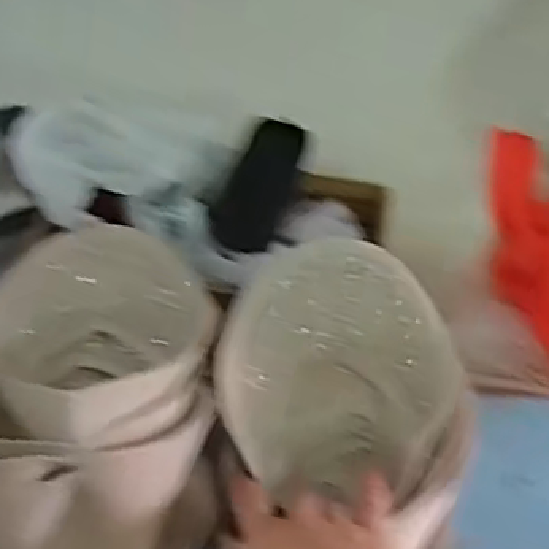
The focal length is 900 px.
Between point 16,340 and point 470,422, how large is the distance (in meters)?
0.290

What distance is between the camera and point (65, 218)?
0.675 m

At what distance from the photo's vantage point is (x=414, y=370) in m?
0.582

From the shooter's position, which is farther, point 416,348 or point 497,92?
point 497,92

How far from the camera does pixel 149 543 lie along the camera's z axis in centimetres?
50.5

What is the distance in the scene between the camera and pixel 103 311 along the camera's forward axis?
0.623m

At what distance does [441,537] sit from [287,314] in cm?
17.2

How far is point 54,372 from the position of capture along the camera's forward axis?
0.587 m

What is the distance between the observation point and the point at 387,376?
586 mm

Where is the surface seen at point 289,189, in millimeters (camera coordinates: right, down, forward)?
(13, -66, 726)

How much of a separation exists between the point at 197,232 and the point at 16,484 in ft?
0.877

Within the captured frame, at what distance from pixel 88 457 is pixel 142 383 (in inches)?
2.25

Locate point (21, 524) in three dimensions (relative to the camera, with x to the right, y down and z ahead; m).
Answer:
(-0.138, 0.137, 0.486)

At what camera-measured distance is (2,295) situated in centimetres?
59.6

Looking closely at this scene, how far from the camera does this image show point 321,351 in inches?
22.99

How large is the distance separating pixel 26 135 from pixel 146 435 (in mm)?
262

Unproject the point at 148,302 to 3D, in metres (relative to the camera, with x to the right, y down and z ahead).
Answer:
(-0.089, 0.021, 0.645)

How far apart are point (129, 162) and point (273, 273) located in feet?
0.634

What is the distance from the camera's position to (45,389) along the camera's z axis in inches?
22.74
